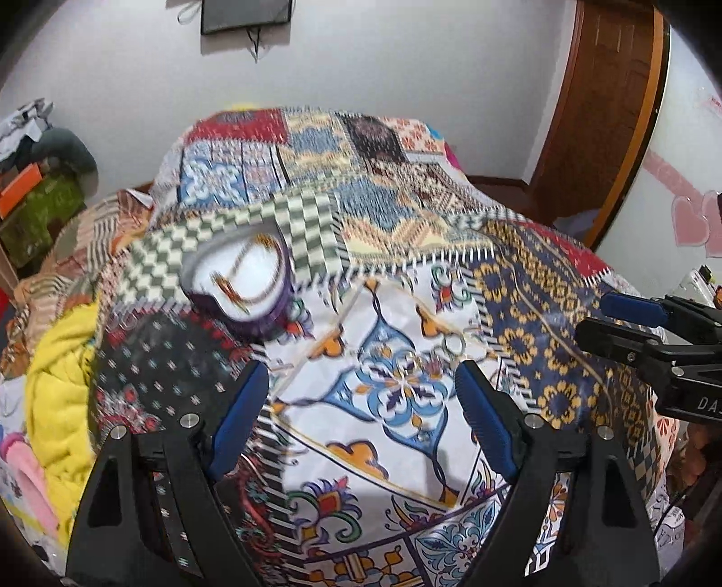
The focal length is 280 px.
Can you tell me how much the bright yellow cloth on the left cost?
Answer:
I can't tell what the yellow cloth cost just from looking at it.
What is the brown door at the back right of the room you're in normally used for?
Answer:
Entering and leaving the room
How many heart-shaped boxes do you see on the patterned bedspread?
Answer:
Just one
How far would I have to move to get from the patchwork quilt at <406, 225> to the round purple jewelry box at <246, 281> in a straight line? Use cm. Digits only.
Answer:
17.9
